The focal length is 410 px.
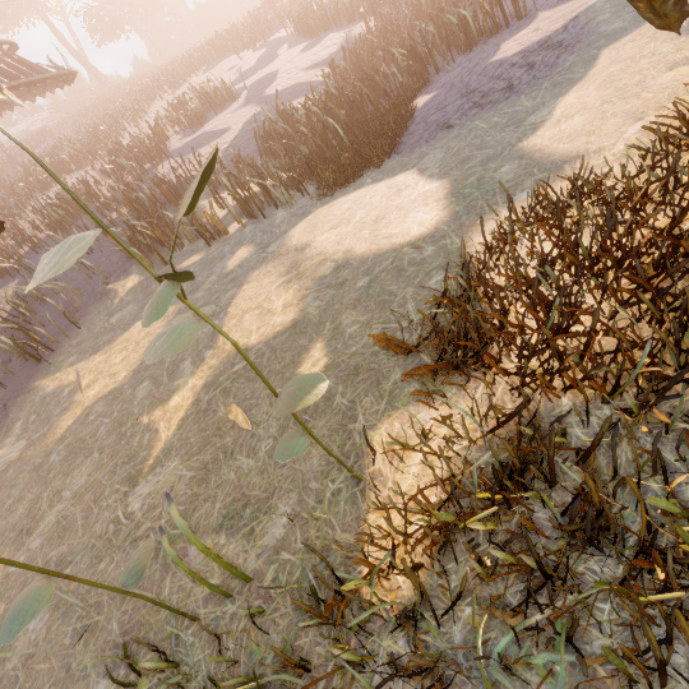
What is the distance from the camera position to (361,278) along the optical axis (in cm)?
519

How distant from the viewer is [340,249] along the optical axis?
619 cm

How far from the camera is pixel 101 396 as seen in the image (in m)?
7.33

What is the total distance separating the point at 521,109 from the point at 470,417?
18.9 feet

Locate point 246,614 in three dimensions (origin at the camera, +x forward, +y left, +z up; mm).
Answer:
(2749, 623, -1724)

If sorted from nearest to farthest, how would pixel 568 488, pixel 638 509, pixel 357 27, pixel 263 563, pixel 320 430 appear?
pixel 638 509 < pixel 568 488 < pixel 263 563 < pixel 320 430 < pixel 357 27

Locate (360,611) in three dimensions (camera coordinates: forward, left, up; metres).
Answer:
(2.49, -0.10, -1.56)

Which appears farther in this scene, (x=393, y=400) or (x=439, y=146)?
(x=439, y=146)

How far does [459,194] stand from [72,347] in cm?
973

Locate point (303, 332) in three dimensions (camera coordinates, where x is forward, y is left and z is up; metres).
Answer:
(5.06, 0.51, 0.16)

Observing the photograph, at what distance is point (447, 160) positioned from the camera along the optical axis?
634cm

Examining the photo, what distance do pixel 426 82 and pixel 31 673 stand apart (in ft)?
43.5

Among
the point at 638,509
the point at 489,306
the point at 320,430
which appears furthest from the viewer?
the point at 320,430

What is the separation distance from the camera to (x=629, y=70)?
5.17 metres

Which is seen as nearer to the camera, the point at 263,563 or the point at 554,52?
the point at 263,563

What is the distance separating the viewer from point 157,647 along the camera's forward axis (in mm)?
3007

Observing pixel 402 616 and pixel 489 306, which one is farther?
pixel 489 306

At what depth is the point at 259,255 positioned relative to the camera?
807cm

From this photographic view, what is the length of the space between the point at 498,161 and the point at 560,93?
1.73 metres

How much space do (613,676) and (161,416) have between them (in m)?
5.23

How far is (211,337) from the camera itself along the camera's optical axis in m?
6.52

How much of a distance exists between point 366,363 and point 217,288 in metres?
5.04

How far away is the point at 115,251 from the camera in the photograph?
41.8ft
